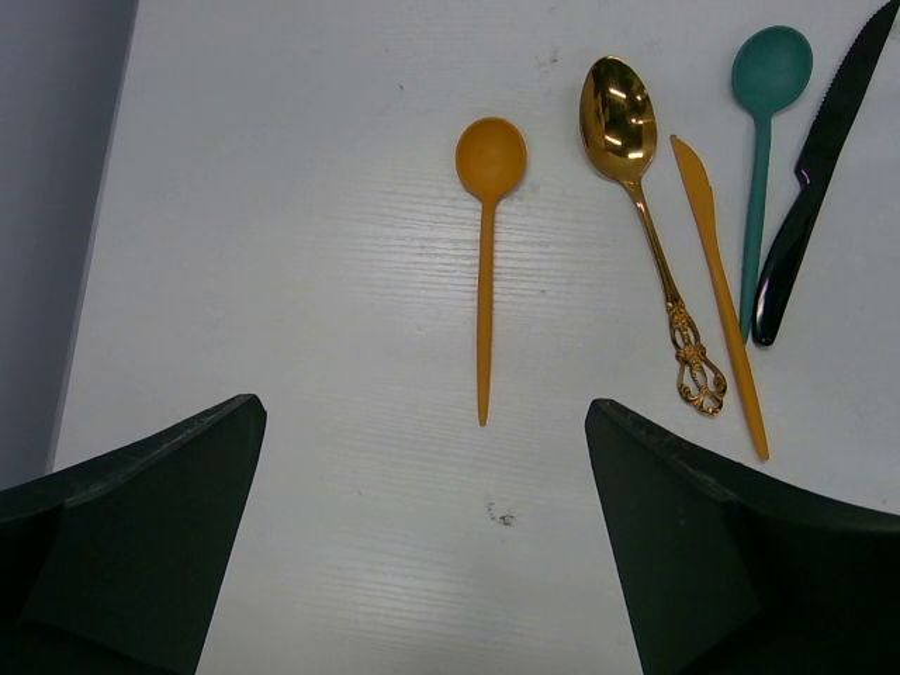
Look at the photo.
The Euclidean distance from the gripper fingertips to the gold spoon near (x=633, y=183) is 22.6 cm.
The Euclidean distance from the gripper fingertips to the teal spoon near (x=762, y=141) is 27.5 cm.
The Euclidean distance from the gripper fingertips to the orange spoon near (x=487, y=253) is 18.6 cm.
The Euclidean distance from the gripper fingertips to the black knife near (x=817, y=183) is 28.0 cm.
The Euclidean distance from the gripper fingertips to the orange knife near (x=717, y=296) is 22.2 cm.
